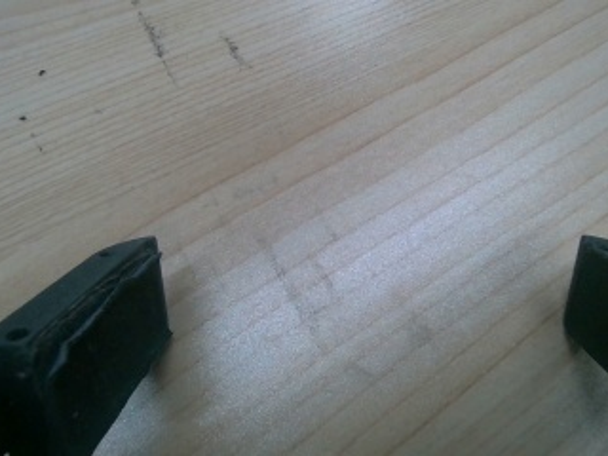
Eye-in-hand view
Point column 531, row 221 has a depth from the camera of 10.6 centimeters.
Seen from the camera, point column 73, row 204 lies at a depth of 11.3 centimeters.
Of point column 299, row 35 and point column 420, row 206, the one sitting further away is point column 299, row 35.
The depth at point column 572, row 177 is 11.1 centimeters.
The distance between the camera and point column 6, row 97 comes out to 12.9 centimeters.
From where the picture was taken, point column 107, row 37 is about 13.7 centimeters away.
